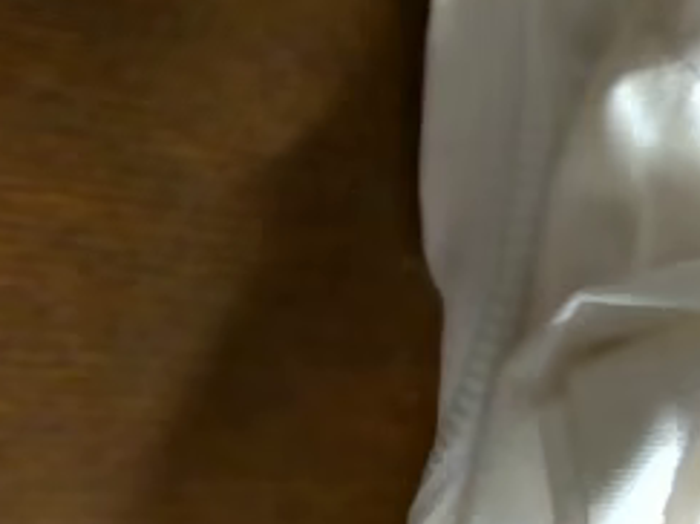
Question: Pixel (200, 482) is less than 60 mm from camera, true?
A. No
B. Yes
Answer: A.

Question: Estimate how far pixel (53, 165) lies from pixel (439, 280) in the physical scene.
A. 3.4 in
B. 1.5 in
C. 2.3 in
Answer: C.

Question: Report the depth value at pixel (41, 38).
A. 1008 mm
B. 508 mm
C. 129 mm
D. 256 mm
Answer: C.

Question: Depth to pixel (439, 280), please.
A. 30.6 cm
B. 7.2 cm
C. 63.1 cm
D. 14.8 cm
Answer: D.

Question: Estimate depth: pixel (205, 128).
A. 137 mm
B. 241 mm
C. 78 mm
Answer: A.

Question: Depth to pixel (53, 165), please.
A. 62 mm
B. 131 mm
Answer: B.

